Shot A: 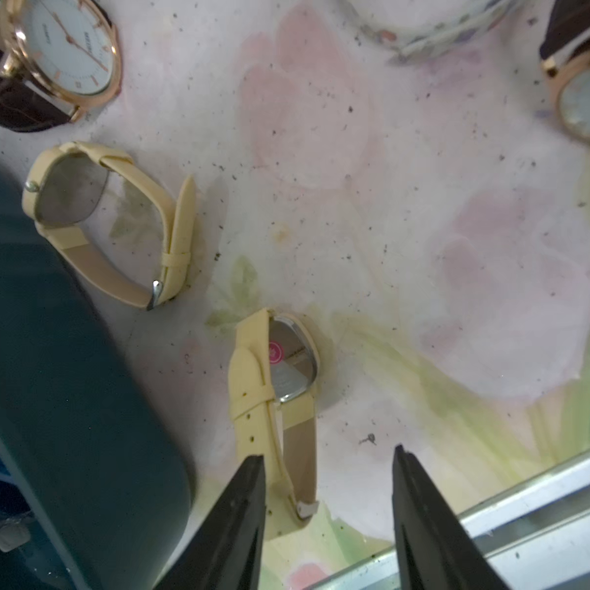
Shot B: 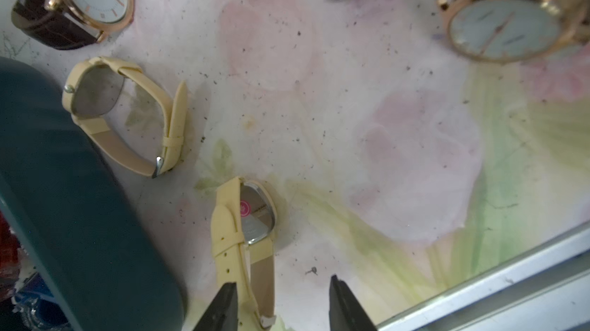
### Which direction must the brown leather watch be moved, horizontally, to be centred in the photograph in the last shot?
Right

